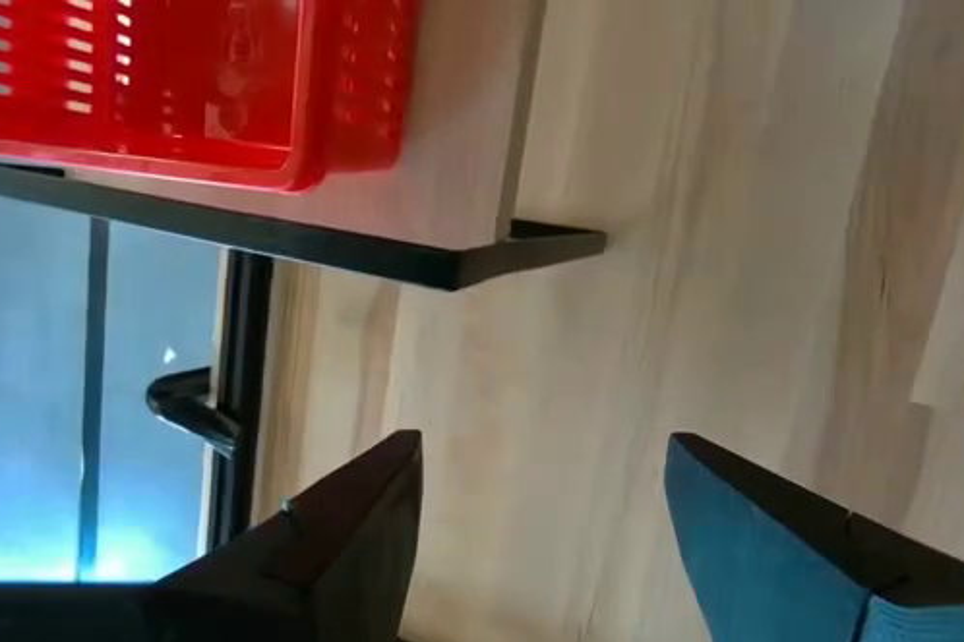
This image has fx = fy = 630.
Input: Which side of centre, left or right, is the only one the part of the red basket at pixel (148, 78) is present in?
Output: left
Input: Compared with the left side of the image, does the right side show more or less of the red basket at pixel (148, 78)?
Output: less
